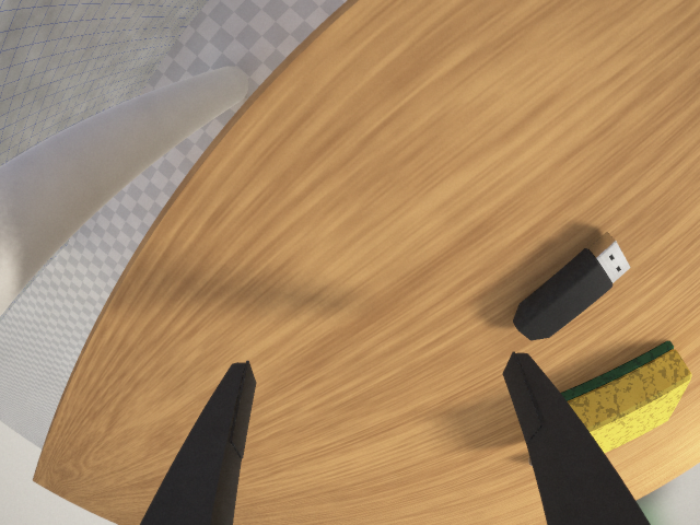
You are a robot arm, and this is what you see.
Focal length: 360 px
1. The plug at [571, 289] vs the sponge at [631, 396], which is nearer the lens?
The plug
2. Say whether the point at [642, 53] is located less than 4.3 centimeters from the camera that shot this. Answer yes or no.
No
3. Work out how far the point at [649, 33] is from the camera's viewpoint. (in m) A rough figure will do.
0.06 meters
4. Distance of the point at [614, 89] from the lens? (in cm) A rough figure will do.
7 centimeters
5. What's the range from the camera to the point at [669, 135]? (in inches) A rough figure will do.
3 inches
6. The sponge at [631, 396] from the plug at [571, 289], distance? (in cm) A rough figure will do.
9 centimeters
